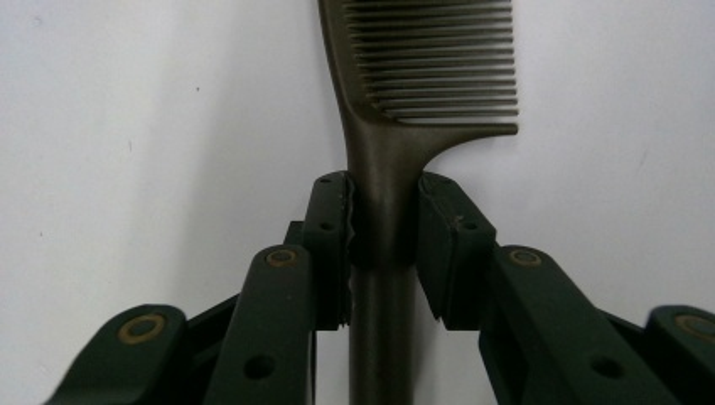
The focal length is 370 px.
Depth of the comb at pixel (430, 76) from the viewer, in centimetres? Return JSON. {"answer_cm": 8.7}
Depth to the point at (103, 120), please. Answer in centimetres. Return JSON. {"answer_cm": 11.7}
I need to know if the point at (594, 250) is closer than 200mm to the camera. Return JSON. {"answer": true}
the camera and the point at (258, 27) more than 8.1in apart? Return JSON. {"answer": false}
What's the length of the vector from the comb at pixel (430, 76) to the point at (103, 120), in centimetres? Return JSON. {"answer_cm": 10.4}
